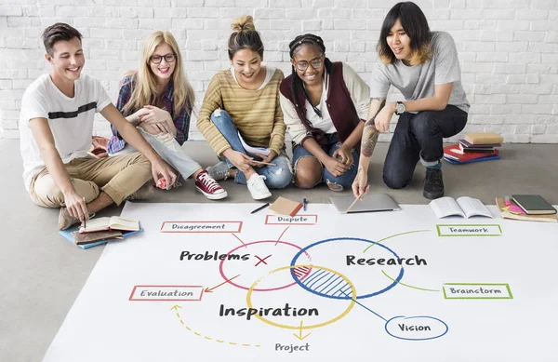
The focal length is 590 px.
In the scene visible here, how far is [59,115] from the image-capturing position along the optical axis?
2723 mm

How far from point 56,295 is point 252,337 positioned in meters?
0.78

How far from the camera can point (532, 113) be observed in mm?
3801

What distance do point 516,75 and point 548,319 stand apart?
2216 millimetres

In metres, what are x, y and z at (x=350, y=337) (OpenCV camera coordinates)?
(0.22, 0.49, 1.83)

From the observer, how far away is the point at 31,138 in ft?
8.92

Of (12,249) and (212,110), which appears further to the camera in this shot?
(212,110)

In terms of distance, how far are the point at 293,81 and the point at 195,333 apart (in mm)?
1519

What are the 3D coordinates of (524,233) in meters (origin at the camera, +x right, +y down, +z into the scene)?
(1.03, 0.22, 2.49)

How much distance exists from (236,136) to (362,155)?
0.70 m

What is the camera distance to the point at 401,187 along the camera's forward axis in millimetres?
3043

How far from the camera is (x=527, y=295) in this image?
2045 millimetres

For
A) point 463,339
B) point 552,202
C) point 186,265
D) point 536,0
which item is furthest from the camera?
point 536,0

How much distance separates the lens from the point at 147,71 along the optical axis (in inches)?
118

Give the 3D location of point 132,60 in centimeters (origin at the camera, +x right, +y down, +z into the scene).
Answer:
(-94, -77, 380)

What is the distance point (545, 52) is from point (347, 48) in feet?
4.04

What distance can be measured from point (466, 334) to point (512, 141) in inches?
92.0

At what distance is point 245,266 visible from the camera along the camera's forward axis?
226 centimetres

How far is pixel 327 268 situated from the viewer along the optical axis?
224 cm

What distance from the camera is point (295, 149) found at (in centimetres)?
316

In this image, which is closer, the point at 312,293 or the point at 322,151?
the point at 312,293

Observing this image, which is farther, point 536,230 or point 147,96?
point 147,96

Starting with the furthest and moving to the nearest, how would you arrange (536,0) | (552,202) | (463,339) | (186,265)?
(536,0) > (552,202) > (186,265) > (463,339)
